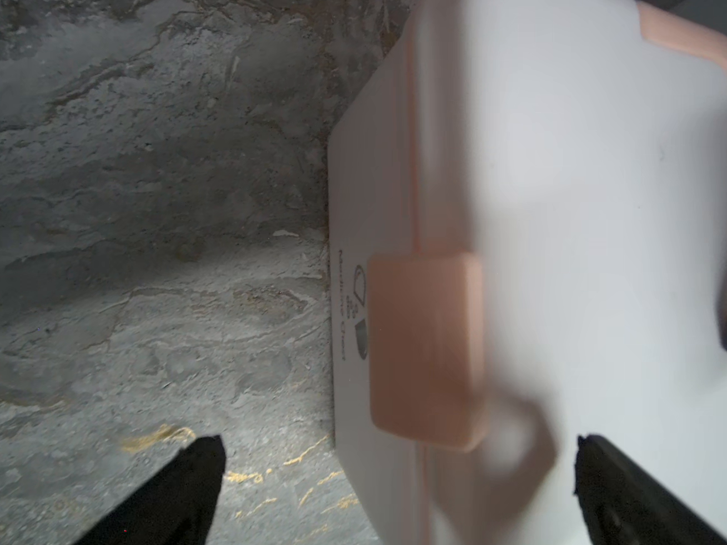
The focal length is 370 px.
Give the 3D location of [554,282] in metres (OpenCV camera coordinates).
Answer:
(0.052, 0.002, 0.097)

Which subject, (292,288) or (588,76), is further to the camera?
(292,288)

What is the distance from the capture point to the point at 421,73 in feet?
0.329

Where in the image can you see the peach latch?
(424, 351)

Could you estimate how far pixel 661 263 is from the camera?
110 millimetres

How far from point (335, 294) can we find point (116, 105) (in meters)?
0.142

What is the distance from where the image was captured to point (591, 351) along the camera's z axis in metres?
0.102

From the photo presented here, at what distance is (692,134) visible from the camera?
114 millimetres

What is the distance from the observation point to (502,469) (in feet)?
0.325

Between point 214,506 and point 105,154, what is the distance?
17.2 centimetres

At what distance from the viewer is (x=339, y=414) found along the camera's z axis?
222 mm

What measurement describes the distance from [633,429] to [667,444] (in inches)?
0.73

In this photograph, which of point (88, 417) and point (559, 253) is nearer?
point (559, 253)

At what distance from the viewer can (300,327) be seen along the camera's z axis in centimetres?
23.1

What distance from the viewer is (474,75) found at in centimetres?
8.9

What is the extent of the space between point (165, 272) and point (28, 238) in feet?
0.185

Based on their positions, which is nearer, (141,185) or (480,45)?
(480,45)

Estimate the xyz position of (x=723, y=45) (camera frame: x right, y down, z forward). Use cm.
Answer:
(13.4, -7.9, 12.0)
